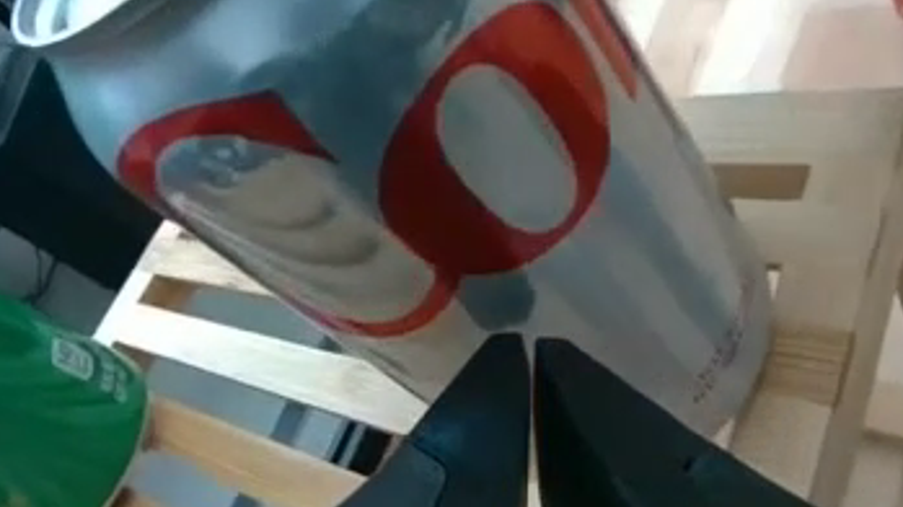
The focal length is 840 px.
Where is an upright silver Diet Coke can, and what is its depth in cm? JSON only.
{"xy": [397, 140], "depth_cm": 9.0}
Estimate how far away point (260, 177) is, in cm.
9.1
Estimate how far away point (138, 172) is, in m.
0.10
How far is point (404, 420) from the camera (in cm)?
19.6
